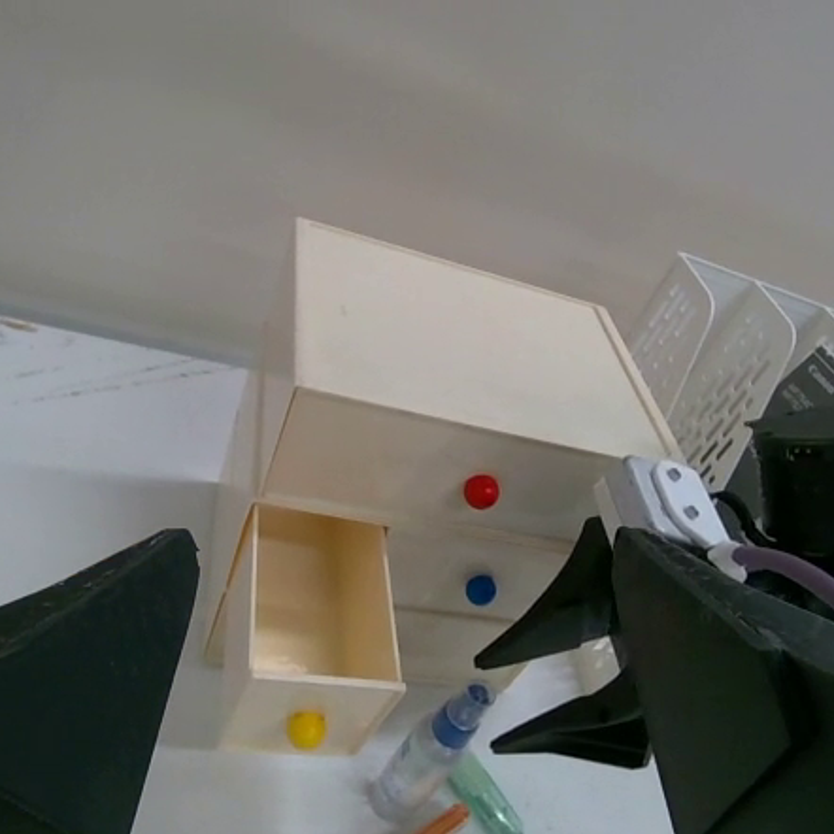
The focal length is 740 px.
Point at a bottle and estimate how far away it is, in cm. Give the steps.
Pixel: (425, 759)
Edge pixels: (409, 733), (453, 766)
Apparent size = √((453 - 409)² + (766 - 733)²) = 55 px
Actual size ≈ 3.1 cm
Distance from the camera = focal length × actual size / apparent size = 740 × 3.1 / 55 = 41.7 cm
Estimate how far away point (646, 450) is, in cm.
41.4
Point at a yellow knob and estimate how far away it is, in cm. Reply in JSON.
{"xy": [306, 725], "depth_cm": 34.8}
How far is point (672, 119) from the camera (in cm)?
63.6
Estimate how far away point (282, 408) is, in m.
0.359
